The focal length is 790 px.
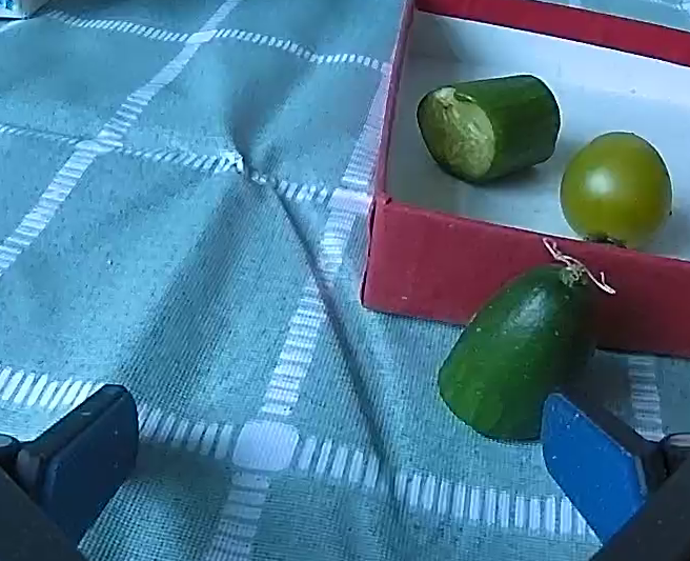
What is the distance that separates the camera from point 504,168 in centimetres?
25.4

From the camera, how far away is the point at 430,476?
0.17 metres

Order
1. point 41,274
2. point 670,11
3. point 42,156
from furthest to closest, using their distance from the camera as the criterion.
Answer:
point 670,11
point 42,156
point 41,274

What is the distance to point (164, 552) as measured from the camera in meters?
0.15

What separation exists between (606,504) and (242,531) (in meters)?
0.07

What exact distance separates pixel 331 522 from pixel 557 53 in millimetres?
260

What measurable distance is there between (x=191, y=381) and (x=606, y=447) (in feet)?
0.33

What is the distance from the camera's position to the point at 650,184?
22.2 cm

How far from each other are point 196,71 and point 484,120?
0.13 meters

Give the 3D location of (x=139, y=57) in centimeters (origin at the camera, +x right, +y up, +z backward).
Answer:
(-8.7, 9.3, -31.6)

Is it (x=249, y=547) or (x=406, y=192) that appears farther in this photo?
(x=406, y=192)

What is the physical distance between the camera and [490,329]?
17.3cm

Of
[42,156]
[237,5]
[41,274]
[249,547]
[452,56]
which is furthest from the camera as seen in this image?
[237,5]

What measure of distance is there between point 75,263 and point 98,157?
5.2 centimetres

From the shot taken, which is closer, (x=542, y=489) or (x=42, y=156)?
(x=542, y=489)

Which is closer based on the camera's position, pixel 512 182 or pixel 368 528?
pixel 368 528

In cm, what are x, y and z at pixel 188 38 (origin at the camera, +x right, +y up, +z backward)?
(-7.0, 10.7, -33.6)

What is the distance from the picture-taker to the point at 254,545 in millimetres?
150

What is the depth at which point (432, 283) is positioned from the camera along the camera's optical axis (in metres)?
0.20

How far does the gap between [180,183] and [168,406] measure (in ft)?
0.30

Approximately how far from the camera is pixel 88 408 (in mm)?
127

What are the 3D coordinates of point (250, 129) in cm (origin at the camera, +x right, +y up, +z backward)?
(-3.4, 5.3, -27.5)

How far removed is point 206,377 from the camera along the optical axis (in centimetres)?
18.4
